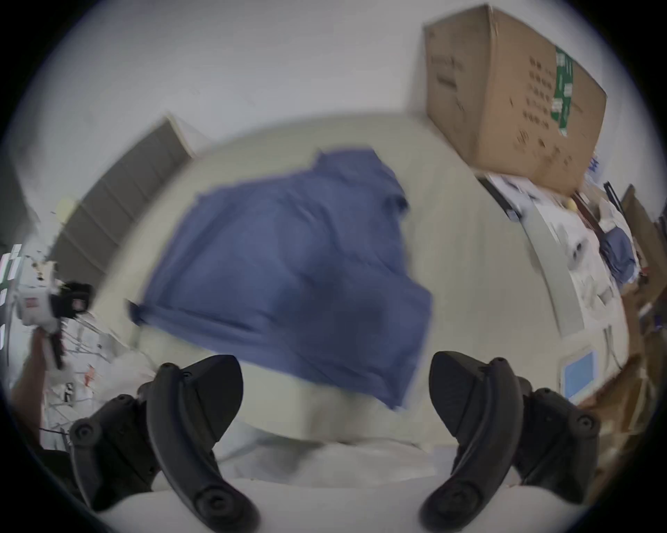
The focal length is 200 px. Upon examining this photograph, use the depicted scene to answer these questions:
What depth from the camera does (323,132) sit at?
0.683 m

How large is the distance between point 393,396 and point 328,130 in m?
0.866

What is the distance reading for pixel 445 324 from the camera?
24.7 cm

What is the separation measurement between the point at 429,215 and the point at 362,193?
0.147m

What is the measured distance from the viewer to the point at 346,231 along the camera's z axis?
1.147 ft

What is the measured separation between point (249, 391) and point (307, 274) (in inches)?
8.24

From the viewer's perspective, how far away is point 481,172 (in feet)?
1.405

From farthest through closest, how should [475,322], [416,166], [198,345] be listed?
1. [416,166]
2. [198,345]
3. [475,322]

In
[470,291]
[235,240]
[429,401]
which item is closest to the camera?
[429,401]

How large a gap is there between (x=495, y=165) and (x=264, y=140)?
0.924 meters

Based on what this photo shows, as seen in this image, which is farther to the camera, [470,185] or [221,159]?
[221,159]

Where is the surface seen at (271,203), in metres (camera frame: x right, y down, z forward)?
(-0.152, -0.156, 0.454)

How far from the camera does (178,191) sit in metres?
0.692

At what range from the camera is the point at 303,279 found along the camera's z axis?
0.319 m

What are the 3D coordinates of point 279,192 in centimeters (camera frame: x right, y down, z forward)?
(-13.7, -19.1, 47.3)

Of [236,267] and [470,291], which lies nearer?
[470,291]

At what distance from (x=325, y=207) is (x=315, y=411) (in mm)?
358

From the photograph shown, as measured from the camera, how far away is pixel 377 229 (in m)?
0.342

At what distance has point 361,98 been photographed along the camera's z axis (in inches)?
29.69

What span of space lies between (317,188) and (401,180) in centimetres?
20.1

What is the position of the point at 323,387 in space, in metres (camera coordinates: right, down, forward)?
(-0.013, 0.161, 0.232)

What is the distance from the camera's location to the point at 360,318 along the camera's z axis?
0.880 feet

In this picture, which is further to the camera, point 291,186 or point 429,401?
point 291,186
